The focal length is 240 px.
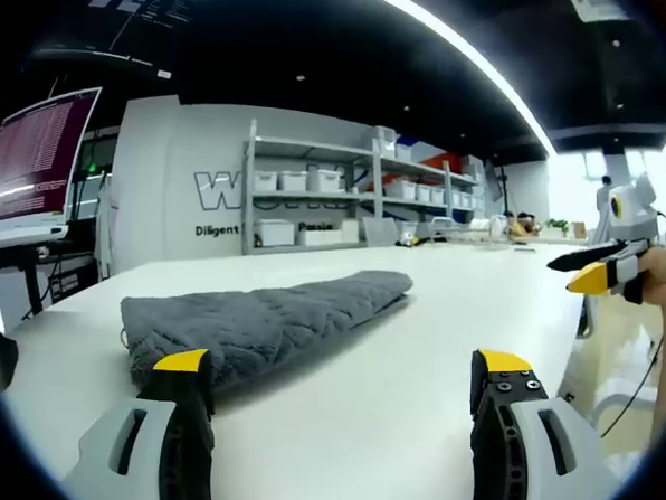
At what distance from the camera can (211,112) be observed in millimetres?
2342

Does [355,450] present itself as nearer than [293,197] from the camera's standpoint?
Yes

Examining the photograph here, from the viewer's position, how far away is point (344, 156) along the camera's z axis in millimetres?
2854

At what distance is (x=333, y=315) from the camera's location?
0.647 feet

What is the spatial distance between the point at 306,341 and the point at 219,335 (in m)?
0.065

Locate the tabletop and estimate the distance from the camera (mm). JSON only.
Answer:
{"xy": [426, 318], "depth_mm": 259}

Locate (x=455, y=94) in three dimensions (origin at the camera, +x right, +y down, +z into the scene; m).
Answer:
(1.765, -2.277, 2.564)

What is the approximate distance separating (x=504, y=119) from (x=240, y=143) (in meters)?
4.381

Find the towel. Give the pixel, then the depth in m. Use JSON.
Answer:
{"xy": [263, 315], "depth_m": 0.172}

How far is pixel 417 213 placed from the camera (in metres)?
3.960

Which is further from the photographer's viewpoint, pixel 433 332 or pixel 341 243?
pixel 341 243

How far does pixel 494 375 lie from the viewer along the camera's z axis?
0.070m

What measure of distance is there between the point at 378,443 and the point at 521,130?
214.82 inches

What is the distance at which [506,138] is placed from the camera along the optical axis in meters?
3.614

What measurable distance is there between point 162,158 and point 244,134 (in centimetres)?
108.3

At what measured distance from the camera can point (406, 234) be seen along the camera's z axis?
1458 mm

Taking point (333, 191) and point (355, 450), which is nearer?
point (355, 450)

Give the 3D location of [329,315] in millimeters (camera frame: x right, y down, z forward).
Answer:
(-4, 56, 195)

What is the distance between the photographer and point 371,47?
1821 mm
